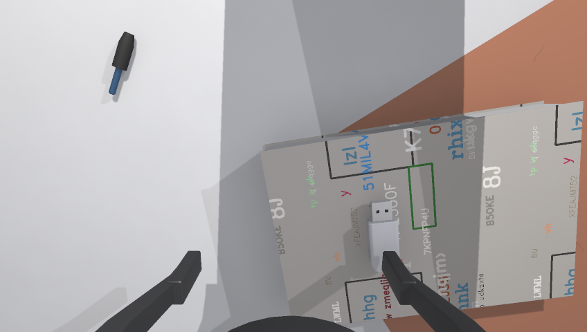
ok so the plug at (381, 232) and the spot at (221, 162), which one is further away from the camera in this shot The spot at (221, 162) is further away.
I want to know how far the book at (446, 205) is from the camera. Its depth is about 183 mm.
How far away does the spot at (212, 214) sit from the point where this was shot? The depth is 218 mm.
Estimate the camera's range to the spot at (302, 207). Somewhere near 185 mm.
How far is the spot at (307, 158) from where the picture was taken? Roughly 178 mm.
For this image, determine the depth of the spot at (65, 234). 223 mm, roughly.
300 mm: is the spot at (522, 63) farther than that from the camera? (yes/no) No.
